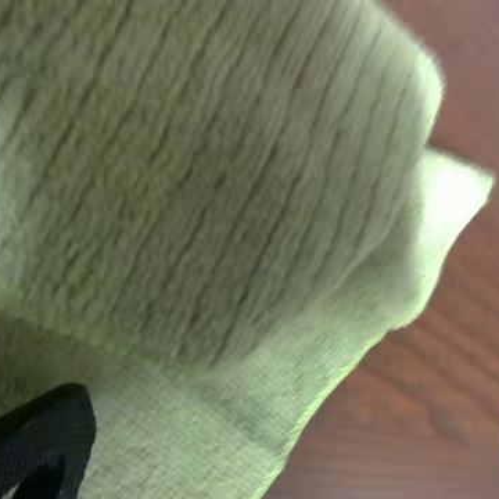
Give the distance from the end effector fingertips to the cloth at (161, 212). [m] 0.049 m
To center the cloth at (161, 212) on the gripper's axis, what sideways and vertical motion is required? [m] left 0.025 m, up 0.040 m
